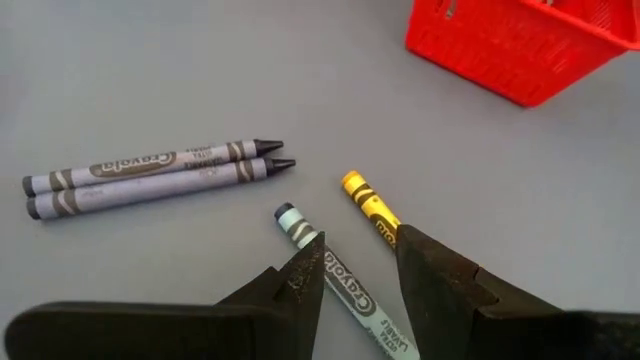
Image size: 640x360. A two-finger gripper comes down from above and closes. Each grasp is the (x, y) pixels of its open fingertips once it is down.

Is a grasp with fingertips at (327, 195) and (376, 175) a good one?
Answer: Yes

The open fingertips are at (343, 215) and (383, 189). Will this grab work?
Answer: Yes

